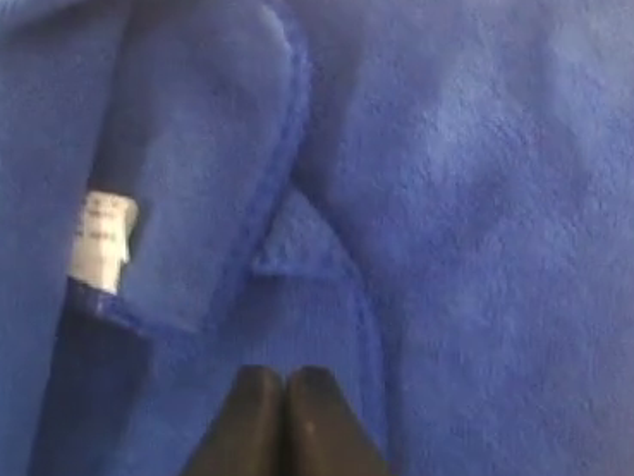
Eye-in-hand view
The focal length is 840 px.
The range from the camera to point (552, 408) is 17.1 cm.
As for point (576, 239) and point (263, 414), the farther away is point (576, 239).
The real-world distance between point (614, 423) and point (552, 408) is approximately 1.2 cm.
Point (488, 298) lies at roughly 17.6 cm from the camera.
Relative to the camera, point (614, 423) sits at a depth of 16.9 cm.
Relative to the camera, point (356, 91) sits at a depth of 18.7 cm.
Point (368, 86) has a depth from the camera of 18.7 cm.
